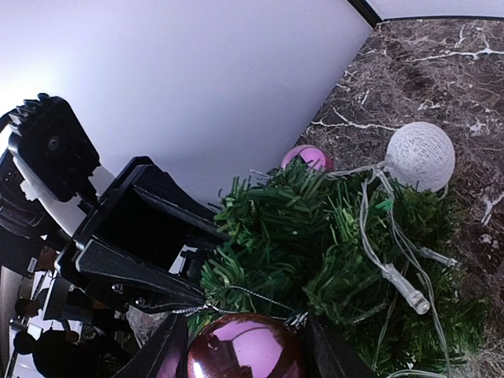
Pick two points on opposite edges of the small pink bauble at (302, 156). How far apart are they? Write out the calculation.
Physical size ~ 3.8 cm
Opposite edges: (285, 155), (330, 159)
Size in the image = sqrt((330 - 285)**2 + (159 - 155)**2) = 45 px
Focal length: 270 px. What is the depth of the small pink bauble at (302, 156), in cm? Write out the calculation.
Depth = focal length * physical size / size in the image = 270 * 3.8 / 45 = 22.8 cm
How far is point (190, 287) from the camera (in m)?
0.118
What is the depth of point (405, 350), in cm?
10.9
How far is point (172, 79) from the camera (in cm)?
55.4
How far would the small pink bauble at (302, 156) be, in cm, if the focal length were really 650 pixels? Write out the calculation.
Depth = focal length * physical size / size in the image = 650 * 3.8 / 45 = 54.9 cm
